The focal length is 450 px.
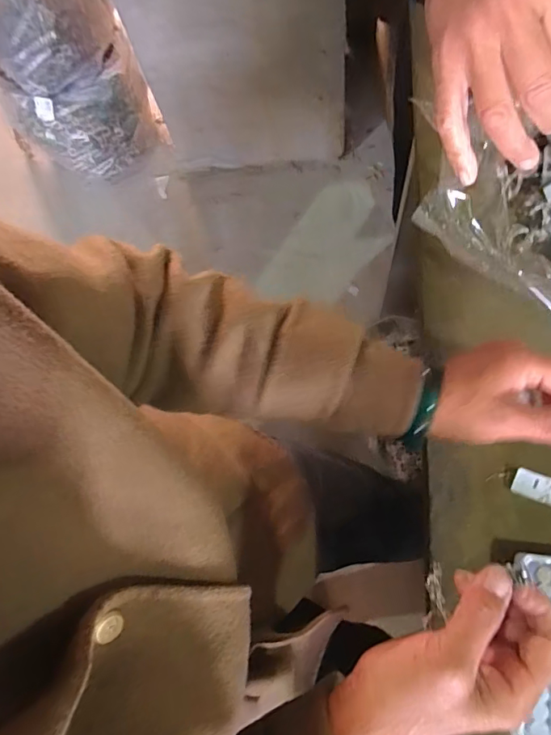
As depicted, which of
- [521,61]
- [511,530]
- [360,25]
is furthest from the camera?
[360,25]

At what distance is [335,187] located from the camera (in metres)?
1.267

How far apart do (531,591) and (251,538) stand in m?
0.243

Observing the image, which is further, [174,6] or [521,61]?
[174,6]

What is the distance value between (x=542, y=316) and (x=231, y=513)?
1.056ft

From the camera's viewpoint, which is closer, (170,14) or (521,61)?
(521,61)

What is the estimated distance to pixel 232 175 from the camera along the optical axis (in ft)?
4.357

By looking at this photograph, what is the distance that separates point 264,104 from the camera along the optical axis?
1158 millimetres

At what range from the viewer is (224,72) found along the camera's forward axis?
109.1 cm

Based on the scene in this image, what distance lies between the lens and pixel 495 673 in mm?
211

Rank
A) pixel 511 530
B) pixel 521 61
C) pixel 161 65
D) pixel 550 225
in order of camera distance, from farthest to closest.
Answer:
pixel 161 65 → pixel 550 225 → pixel 511 530 → pixel 521 61

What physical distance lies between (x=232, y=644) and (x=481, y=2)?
378 millimetres

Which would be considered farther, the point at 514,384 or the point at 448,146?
the point at 448,146

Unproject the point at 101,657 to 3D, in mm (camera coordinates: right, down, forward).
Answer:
(-80, 137, 209)

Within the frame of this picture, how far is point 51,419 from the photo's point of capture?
19.9 centimetres

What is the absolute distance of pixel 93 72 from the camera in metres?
1.168

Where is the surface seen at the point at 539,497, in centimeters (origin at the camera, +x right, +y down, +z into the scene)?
(21.1, 10.5, 32.9)

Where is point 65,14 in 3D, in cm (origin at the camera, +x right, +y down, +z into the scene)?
(-41.2, -70.4, 108.1)

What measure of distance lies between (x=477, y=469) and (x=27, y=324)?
32.3 cm

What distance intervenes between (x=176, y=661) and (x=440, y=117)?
35.5 centimetres

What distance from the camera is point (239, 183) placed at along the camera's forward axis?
1336 mm

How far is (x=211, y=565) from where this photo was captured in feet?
0.811

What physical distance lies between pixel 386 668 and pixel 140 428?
0.182m
